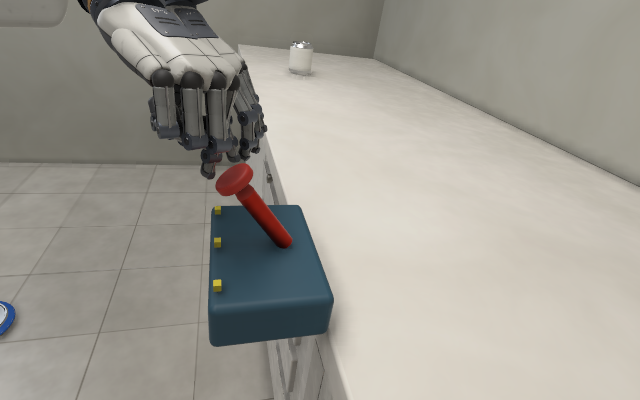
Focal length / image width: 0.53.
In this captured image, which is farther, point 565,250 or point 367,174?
point 367,174

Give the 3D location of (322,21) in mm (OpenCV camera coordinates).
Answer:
(17, -1204, 2328)

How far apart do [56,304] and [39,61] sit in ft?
5.05

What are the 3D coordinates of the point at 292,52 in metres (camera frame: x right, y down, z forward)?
(-0.119, -0.639, 1.495)

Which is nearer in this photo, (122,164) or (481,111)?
(481,111)

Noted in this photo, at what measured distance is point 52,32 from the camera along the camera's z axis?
6.596 feet

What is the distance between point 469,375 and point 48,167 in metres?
2.83

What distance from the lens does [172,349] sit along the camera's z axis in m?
1.31

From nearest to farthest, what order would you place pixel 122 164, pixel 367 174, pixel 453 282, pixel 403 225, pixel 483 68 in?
pixel 453 282 < pixel 403 225 < pixel 367 174 < pixel 483 68 < pixel 122 164

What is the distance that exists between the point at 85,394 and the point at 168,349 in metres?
0.27

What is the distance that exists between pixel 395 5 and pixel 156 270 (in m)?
1.99

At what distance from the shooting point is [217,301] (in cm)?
31.2

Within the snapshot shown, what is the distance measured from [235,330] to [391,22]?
2.23 m

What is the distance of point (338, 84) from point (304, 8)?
1.11 m

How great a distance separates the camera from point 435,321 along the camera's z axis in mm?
399

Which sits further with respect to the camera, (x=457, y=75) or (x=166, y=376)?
(x=457, y=75)

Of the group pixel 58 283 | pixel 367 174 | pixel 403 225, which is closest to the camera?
pixel 403 225

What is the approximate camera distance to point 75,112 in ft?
7.39

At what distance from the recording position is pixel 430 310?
41.3cm

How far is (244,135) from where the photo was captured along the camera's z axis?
38.5 cm

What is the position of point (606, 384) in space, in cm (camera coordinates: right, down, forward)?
(29.6, 19.1, 35.6)

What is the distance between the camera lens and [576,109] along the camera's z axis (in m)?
1.02

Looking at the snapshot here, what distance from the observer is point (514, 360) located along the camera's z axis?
367mm
